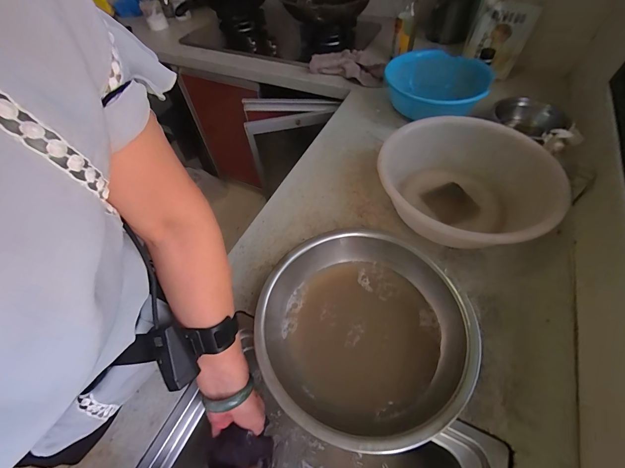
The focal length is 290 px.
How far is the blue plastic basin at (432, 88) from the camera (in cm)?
77.7
